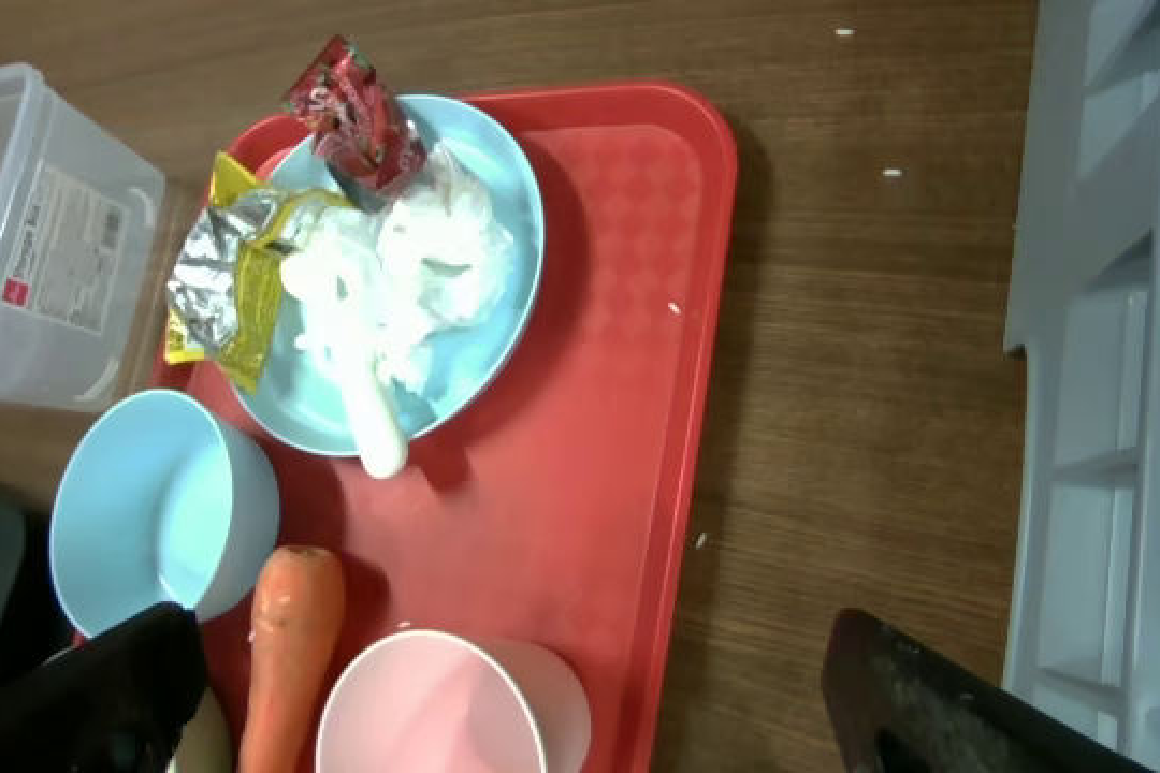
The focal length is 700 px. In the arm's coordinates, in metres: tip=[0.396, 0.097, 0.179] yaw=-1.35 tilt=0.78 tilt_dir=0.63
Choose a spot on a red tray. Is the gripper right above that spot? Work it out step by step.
Red tray: at (516, 540)
Going straight down, the gripper lands at: (689, 604)
Gap right in the image ≈ -0.070 m
Gap up in the image ≈ 0.025 m
Image right, in the arm's axes = (cos(yaw), sin(yaw)) = (cos(-1.35), sin(-1.35)) = (0.219, -0.976)
Image up, in the arm's axes = (-sin(yaw), cos(yaw)) = (0.976, 0.219)
Move = gap right × image right + gap up × image up = -0.070 × (0.219, -0.976) + 0.025 × (0.976, 0.219) = (0.009, 0.074) m
Goal = tip + move = (0.396, 0.097) + (0.009, 0.074) = (0.405, 0.171) m
Distance to move = √(0.009² + 0.074²) = 0.075 m
Lined up (within 0.02 m)? 0.075 ≥ 0.02, so no
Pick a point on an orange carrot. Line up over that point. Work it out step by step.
Orange carrot: at (301, 587)
Going straight down, the gripper lands at: (689, 604)
Gap right in the image ≈ -0.153 m
Gap up in the image ≈ 0.005 m
Image right, in the arm's axes = (cos(yaw), sin(yaw)) = (cos(-1.35), sin(-1.35)) = (0.219, -0.976)
Image up, in the arm's axes = (-sin(yaw), cos(yaw)) = (0.976, 0.219)
Move = gap right × image right + gap up × image up = -0.153 × (0.219, -0.976) + 0.005 × (0.976, 0.219) = (-0.029, 0.150) m
Goal = tip + move = (0.396, 0.097) + (-0.029, 0.150) = (0.367, 0.247) m
Distance to move = √((-0.029)² + 0.150²) = 0.153 m
Lined up already (within 0.02 m)? 0.153 ≥ 0.02, so no
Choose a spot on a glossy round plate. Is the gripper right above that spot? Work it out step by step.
Glossy round plate: at (295, 400)
Going straight down, the gripper lands at: (689, 604)
Gap right in the image ≈ -0.191 m
Gap up in the image ≈ 0.096 m
Image right, in the arm's axes = (cos(yaw), sin(yaw)) = (cos(-1.35), sin(-1.35)) = (0.219, -0.976)
Image up, in the arm's axes = (-sin(yaw), cos(yaw)) = (0.976, 0.219)
Move = gap right × image right + gap up × image up = -0.191 × (0.219, -0.976) + 0.096 × (0.976, 0.219) = (0.052, 0.207) m
Goal = tip + move = (0.396, 0.097) + (0.052, 0.207) = (0.448, 0.304) m
Distance to move = √(0.052² + 0.207²) = 0.213 m
Lined up (within 0.02 m)? 0.213 ≥ 0.02, so no
